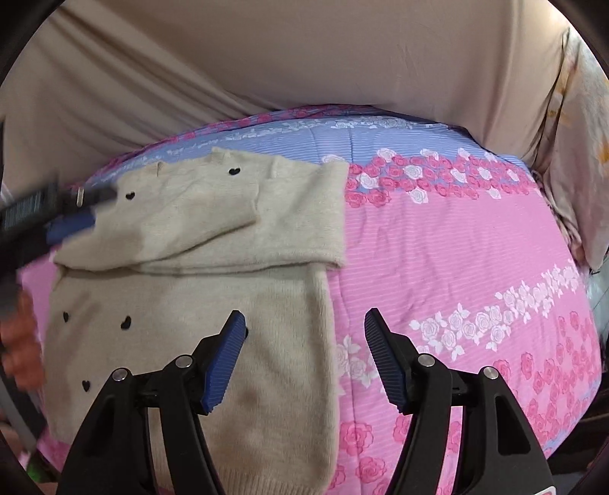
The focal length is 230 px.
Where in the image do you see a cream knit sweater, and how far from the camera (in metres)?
(198, 289), 0.256 metres

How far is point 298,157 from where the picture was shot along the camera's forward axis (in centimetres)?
38.7

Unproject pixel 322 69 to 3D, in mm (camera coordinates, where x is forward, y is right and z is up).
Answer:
(342, 33, 355)

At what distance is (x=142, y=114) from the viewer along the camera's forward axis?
391 mm

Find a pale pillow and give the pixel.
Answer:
[575,160]

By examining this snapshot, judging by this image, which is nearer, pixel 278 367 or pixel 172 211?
pixel 278 367

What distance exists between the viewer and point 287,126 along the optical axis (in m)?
0.47

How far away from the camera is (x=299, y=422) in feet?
0.59

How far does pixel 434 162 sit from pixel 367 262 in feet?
0.88

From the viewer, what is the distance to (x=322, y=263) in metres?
0.26

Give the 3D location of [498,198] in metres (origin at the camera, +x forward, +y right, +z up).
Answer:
(0.334, 0.376, 0.113)

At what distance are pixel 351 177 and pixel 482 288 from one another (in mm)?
259

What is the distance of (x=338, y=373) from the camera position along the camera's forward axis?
8.36 inches

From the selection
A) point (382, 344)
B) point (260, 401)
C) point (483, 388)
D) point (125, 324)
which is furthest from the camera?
point (125, 324)

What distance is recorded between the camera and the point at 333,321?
227mm

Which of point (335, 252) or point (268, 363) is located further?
point (335, 252)

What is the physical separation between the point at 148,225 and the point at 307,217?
25.2cm

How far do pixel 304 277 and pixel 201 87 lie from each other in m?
0.44

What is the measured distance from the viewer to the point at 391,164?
376 mm
